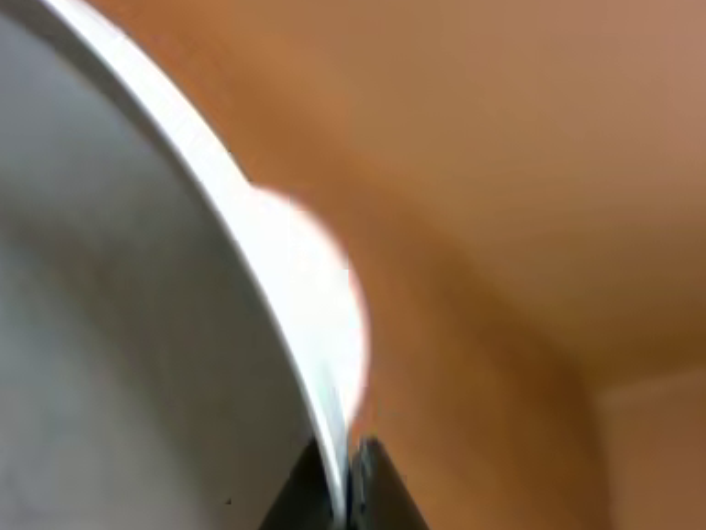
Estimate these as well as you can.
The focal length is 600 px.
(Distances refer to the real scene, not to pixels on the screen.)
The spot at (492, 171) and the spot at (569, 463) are 41 cm apart.
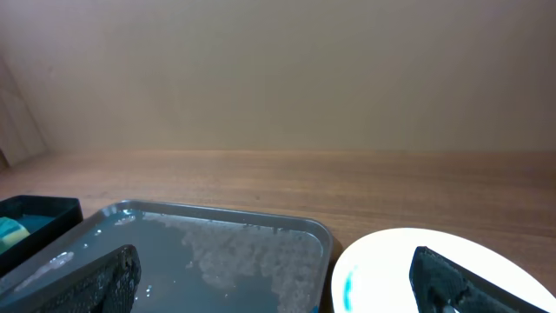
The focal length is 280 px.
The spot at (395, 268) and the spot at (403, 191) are 17 cm apart.
